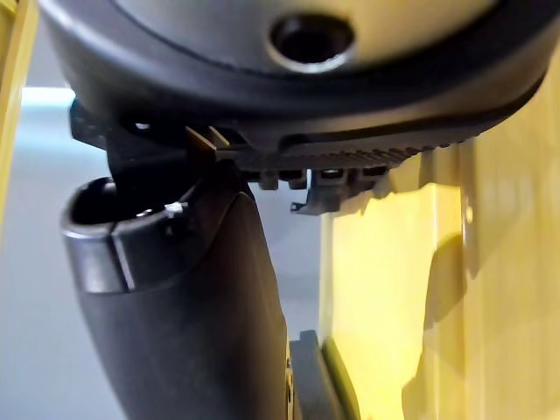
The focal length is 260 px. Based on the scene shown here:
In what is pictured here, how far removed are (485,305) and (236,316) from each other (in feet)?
0.265

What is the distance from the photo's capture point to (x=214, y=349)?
6.3 cm

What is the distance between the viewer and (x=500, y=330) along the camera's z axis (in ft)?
0.276

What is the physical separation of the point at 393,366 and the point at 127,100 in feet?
0.481

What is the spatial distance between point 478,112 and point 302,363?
21.2cm

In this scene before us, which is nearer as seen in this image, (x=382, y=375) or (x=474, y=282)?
(x=474, y=282)

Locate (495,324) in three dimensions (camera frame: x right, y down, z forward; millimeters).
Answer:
(68, 36, 85)

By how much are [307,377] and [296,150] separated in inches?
7.61

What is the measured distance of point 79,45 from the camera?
1.87 inches

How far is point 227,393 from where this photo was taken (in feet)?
0.216

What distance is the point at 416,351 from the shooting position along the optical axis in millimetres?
108

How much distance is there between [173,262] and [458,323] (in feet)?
0.319

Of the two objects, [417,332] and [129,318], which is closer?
[129,318]

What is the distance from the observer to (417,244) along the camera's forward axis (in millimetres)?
104

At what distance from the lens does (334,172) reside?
0.383 ft

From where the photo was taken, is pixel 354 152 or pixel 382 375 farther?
pixel 382 375

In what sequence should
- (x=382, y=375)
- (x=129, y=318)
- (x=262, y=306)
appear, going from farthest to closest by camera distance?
(x=382, y=375) → (x=262, y=306) → (x=129, y=318)

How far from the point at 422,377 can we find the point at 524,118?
9.9 cm

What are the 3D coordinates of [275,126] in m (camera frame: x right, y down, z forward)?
(-0.002, -0.018, 0.056)

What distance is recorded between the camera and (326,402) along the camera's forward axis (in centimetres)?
17.9

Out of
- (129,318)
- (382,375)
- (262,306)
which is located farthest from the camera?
(382,375)

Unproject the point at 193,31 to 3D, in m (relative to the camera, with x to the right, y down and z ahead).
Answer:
(-0.016, -0.031, 0.046)

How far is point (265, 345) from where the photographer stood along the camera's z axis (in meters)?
0.078
